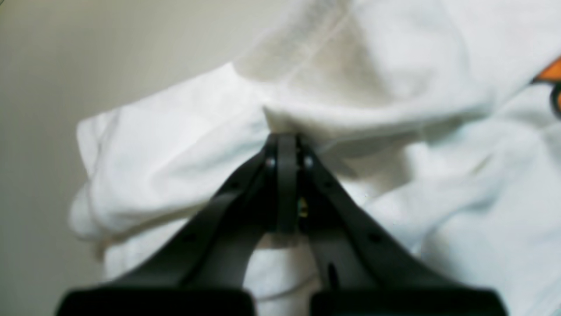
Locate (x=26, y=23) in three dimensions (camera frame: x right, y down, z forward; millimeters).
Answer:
(-236, -124, 210)

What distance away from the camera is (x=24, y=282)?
0.13m

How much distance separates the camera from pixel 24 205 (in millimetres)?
147

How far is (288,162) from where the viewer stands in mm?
98

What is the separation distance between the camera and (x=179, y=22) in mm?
143

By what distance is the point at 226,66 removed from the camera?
0.14 metres

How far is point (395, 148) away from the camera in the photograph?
0.386ft

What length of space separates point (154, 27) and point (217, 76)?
0.06 m

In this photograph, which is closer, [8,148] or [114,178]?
[114,178]

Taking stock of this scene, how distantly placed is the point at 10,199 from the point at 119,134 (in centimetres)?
10.0

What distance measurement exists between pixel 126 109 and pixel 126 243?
2.92 inches

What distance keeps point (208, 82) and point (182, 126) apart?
2.9cm

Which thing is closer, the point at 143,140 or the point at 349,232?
the point at 349,232

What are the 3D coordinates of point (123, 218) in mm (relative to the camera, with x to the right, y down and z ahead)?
(-81, 29, 119)

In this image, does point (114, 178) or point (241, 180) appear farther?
point (114, 178)

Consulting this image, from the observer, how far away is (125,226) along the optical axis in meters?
0.12

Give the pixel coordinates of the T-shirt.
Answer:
(394,88)

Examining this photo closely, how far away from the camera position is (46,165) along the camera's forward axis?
0.15m
